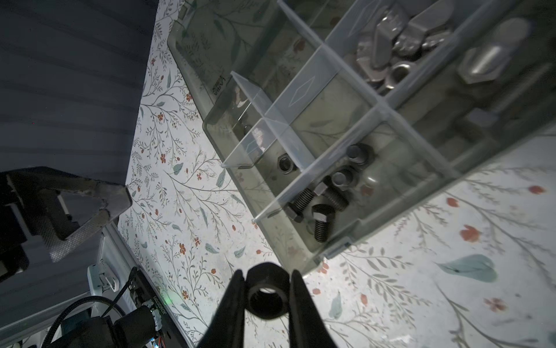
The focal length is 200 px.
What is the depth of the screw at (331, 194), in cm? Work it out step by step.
Actual span ≈ 3.3 cm
Edge pixels: (320, 183), (345, 207)
Span in pixels = √((345 - 320)² + (207 - 183)²) = 35 px
Depth = focal length × actual span / span in pixels = 200 × 3.3 / 35 = 18.9 cm
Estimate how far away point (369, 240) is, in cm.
19.0
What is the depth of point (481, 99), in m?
0.15
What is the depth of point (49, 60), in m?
0.35
